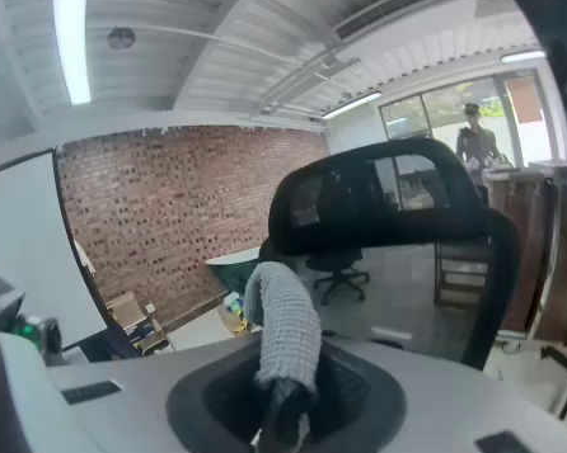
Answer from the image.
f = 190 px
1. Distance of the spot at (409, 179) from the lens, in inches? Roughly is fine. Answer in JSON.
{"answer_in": 10}
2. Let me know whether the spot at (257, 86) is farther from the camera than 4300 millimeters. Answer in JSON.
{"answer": false}
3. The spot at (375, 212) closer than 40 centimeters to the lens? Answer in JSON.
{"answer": true}
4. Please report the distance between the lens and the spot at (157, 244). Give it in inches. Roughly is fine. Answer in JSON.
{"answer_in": 77}
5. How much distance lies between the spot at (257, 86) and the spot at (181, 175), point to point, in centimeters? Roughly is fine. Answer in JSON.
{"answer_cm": 169}
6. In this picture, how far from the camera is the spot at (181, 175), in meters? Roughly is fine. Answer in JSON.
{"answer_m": 2.18}
